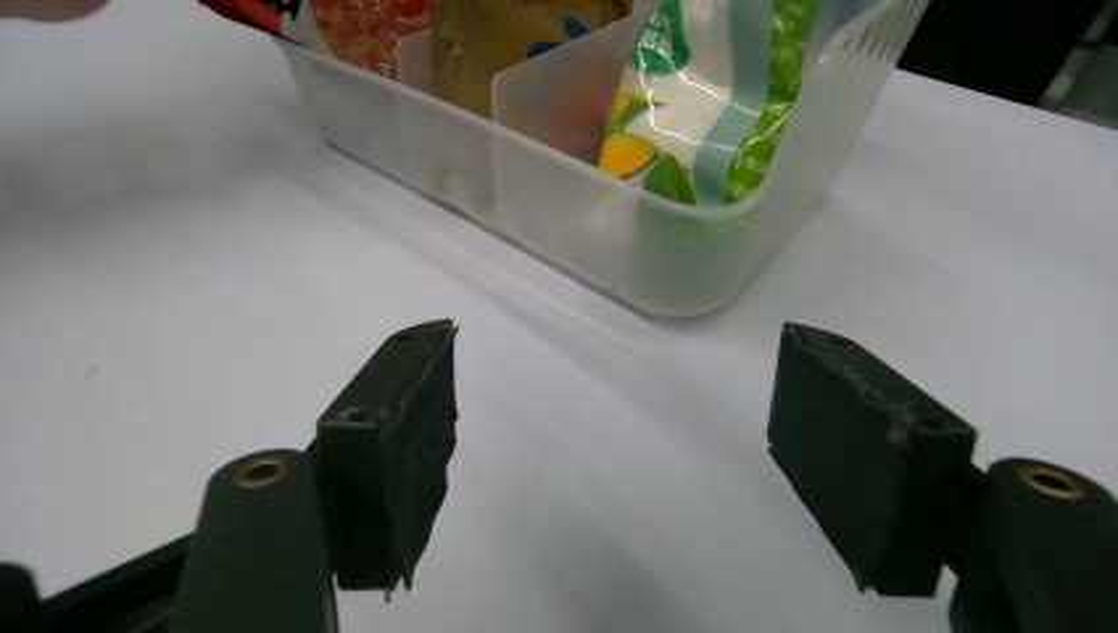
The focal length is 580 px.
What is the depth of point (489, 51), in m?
0.20
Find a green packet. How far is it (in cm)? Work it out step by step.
Pixel: (707, 90)
Endpoints: (628, 61), (790, 115)
Apparent size = sqrt((790 - 628)^2 + (115 - 61)^2) = 171 px
True size ≈ 5.0 cm
Distance = focal length * true size / apparent size = 580 * 5.0 / 171 = 17.0 cm
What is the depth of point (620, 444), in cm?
15.9
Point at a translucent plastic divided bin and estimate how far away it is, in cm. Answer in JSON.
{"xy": [668, 257], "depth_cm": 16.5}
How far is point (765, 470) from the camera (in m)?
0.15
